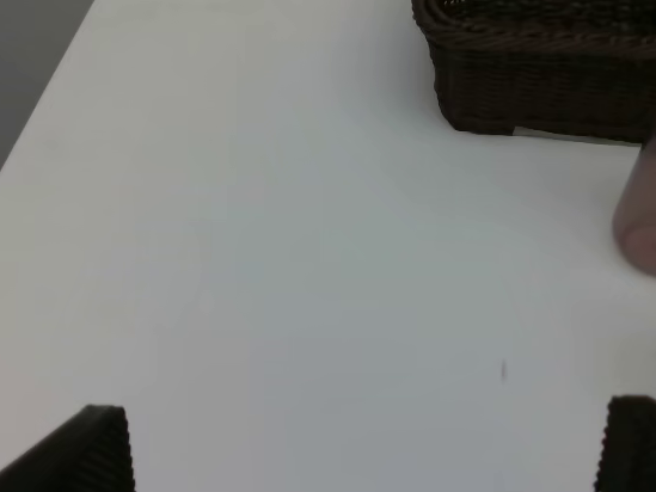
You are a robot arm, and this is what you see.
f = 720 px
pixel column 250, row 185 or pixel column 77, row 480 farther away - Pixel column 250, row 185.
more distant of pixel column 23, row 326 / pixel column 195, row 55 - Pixel column 195, row 55.
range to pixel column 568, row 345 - 42.3 centimeters.
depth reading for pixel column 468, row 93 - 50.0 centimeters.
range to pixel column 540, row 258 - 46.3 centimeters.
